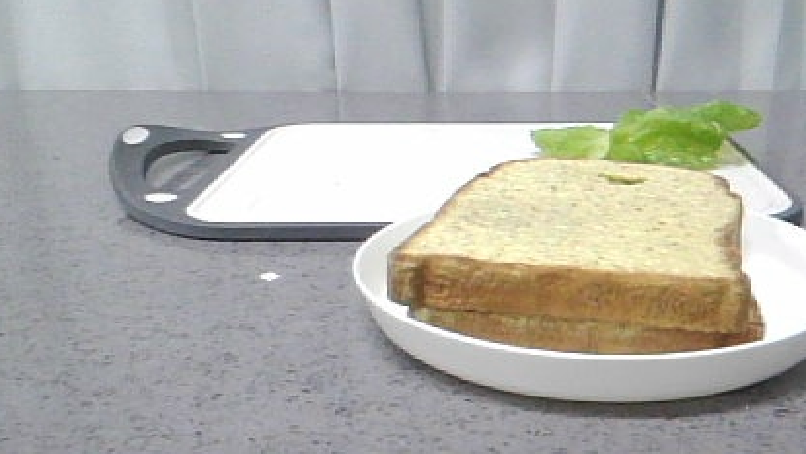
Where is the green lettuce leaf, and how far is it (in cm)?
(688, 131), 54.2 cm
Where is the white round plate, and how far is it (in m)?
(795, 275), 0.383 m
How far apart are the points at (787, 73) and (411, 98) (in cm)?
33.8
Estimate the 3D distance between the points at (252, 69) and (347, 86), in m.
0.083
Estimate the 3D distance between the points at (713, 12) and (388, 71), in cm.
28.7
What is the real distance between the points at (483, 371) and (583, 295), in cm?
3.9
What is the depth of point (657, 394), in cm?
28.5
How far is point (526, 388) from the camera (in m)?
0.291
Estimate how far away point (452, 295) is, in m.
0.310
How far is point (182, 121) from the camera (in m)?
0.853
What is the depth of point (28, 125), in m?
0.863
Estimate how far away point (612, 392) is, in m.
0.285
